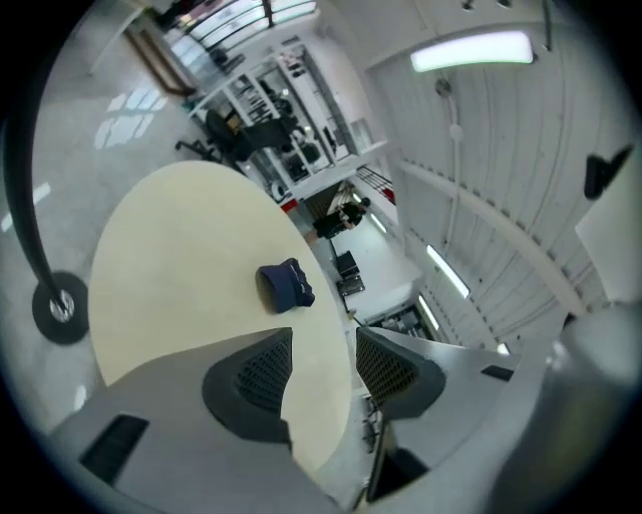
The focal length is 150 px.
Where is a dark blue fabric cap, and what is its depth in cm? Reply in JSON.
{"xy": [291, 288], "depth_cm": 38.7}
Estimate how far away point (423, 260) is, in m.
3.96
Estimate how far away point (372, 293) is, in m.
4.61
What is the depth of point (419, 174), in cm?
225.1
